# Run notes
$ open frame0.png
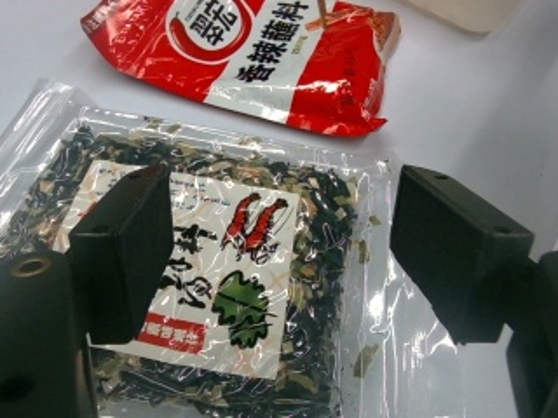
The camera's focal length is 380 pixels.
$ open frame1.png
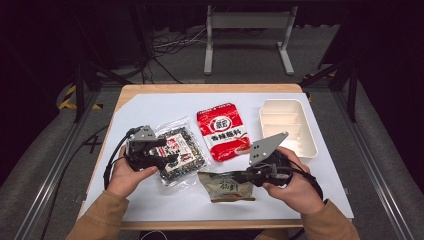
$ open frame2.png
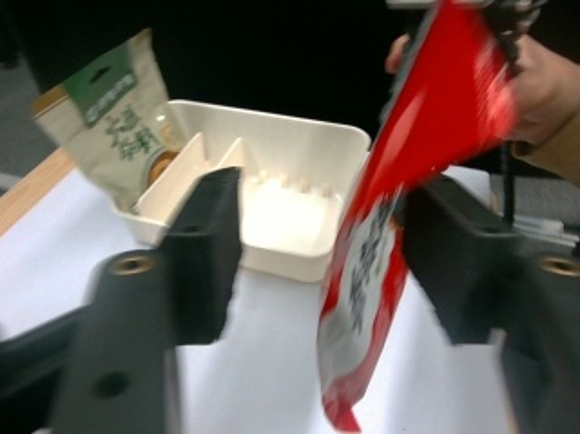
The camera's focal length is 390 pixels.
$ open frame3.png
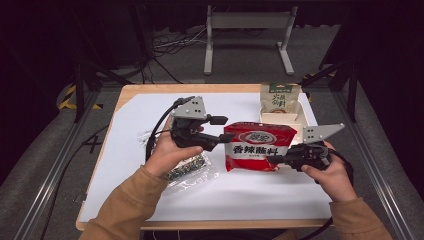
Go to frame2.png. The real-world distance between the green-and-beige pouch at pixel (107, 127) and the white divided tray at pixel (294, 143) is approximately 18.1 cm.
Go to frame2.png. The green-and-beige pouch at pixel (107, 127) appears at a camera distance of 35.8 cm.
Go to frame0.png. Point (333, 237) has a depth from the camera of 20.5 cm.
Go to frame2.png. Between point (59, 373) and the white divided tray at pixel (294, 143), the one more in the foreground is point (59, 373).
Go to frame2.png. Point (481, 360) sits 31.5 cm from the camera.
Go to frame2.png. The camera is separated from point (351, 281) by 11.9 cm.
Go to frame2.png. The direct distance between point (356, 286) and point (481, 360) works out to 25.4 cm.
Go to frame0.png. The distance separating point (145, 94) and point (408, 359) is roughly 22.8 cm.
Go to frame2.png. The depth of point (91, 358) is 5.6 cm.
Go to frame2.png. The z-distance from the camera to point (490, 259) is 7.8 cm.
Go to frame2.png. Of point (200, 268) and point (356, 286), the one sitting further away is point (356, 286).
